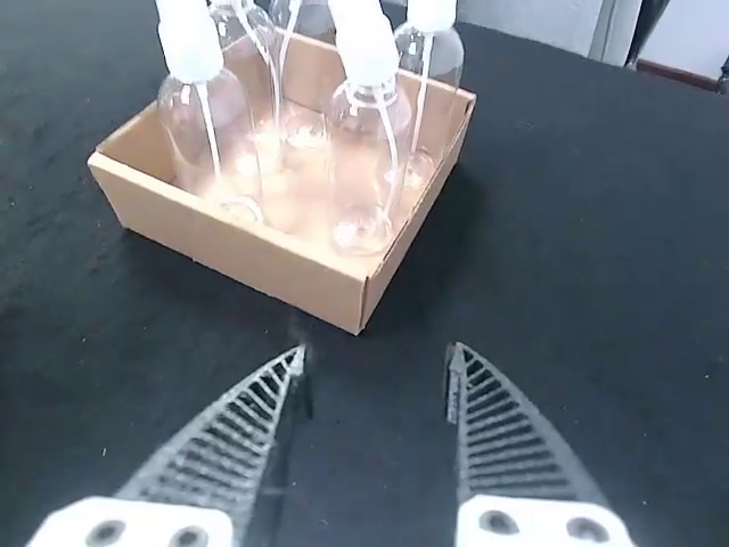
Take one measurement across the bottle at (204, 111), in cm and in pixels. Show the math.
Actual span ≈ 3.9 cm
Opposite edges: (160, 118), (249, 104)
Span in pixels = √((249 − 160)² + (118 − 104)²) = 90 px
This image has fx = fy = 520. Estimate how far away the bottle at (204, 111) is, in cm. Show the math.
Depth = focal length × actual span ÷ span in pixels = 520 × 3.9 ÷ 90 = 22.5 cm
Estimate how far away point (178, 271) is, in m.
0.281
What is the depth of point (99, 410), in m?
0.239
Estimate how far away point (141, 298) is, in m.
0.271
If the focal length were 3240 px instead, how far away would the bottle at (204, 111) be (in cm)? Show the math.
Depth = focal length × actual span ÷ span in pixels = 3240 × 3.9 ÷ 90 = 140.4 cm
